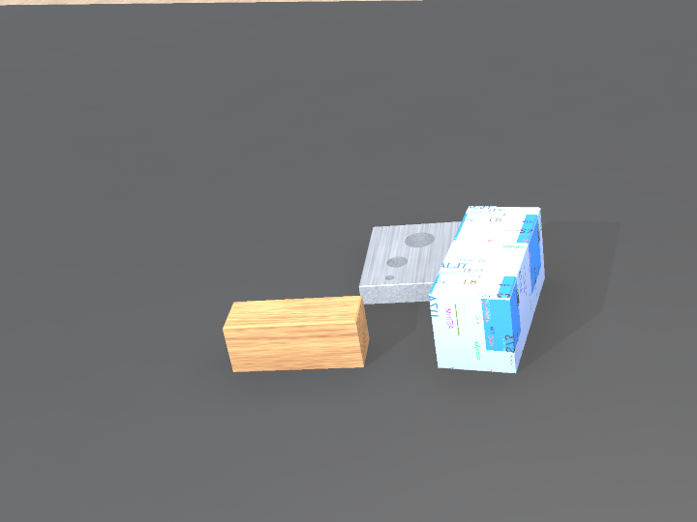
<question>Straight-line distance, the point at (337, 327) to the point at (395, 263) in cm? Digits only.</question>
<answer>10</answer>
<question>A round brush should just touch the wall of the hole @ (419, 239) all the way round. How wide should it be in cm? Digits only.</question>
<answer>2</answer>
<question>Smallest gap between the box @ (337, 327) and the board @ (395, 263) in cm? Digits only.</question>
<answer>4</answer>
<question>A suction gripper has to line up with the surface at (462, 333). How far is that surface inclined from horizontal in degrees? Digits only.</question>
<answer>90</answer>
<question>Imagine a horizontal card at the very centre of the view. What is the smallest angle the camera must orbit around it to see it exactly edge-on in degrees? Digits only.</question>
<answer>30</answer>
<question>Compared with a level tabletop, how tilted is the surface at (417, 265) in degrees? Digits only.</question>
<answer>0</answer>
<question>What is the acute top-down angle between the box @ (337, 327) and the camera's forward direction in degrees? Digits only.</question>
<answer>77</answer>
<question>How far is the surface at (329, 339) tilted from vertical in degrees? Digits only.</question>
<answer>0</answer>
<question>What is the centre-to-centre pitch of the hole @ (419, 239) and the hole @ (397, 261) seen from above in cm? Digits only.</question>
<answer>3</answer>
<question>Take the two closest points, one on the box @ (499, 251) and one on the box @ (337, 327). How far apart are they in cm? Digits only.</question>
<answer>4</answer>
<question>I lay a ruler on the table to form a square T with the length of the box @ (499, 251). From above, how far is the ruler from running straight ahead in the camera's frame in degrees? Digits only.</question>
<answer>72</answer>
